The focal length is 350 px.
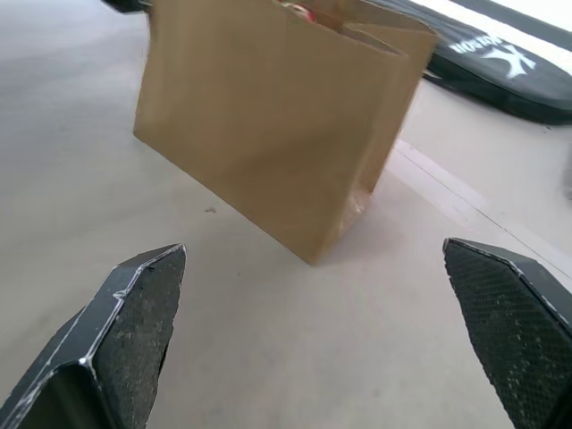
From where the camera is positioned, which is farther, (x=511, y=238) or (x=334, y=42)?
(x=511, y=238)

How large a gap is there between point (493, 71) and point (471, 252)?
494 mm

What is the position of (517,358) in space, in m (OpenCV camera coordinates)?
(0.047, 0.029, 0.070)

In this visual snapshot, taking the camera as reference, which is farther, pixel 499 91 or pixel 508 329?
pixel 499 91

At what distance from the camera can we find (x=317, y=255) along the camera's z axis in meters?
0.22

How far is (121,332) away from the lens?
2.52 inches

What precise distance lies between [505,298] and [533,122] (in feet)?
1.59

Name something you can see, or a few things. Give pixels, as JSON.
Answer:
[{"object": "bag", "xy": [269, 124]}]

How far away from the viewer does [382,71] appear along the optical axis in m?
0.17

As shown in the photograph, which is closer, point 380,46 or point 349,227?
point 380,46

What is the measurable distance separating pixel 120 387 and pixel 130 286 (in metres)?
0.02

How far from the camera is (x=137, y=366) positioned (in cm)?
6.9

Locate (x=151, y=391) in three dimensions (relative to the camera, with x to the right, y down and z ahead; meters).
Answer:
(-0.028, 0.038, 0.074)

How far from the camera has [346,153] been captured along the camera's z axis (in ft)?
0.63

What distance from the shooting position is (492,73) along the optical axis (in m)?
0.47

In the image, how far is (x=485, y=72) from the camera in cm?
47.2

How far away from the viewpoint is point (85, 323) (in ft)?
0.20

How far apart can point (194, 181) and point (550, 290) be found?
22.9cm
